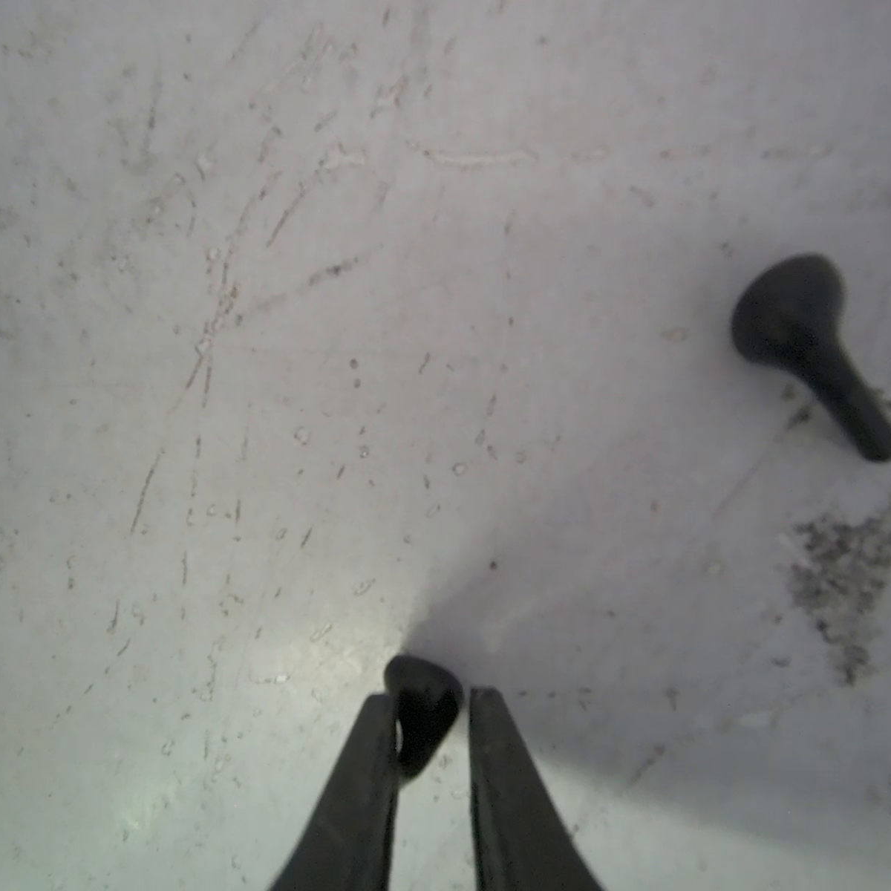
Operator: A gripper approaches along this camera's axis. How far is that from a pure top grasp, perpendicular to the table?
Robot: ~15°
